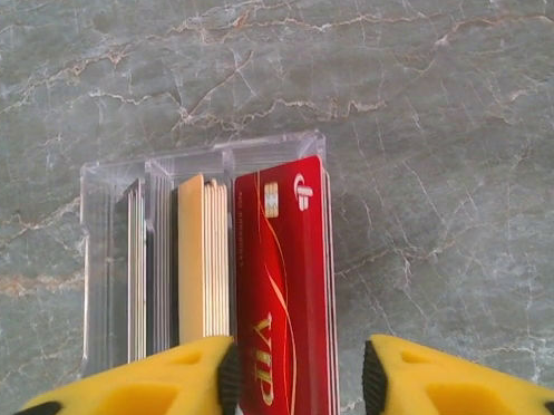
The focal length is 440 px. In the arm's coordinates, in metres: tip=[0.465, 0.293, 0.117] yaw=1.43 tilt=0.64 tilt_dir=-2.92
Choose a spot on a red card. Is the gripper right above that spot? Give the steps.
Red card: pixel (284, 282)
Going straight down, the gripper lands at: (327, 331)
Offset right in the picture ≈ -0.016 m
Offset up in the picture ≈ 0.012 m
Picture right, in the arm's axes = (cos(yaw), sin(yaw)) = (cos(1.43), sin(1.43)) = (0.140, 0.990)
Picture up, in the arm's axes = (-sin(yaw), cos(yaw)) = (-0.990, 0.140)
Move = offset right · picture right + offset up · picture up = -0.016 · (0.140, 0.990) + 0.012 · (-0.990, 0.140) = (-0.014, -0.014) m
Target = tip + move = (0.465, 0.293) + (-0.014, -0.014) = (0.451, 0.279) m
Distance to move = √((-0.014)² + (-0.014)²) = 0.01980 m
Lined up (within 0.02 m)? 0.01980 < 0.02, so yes
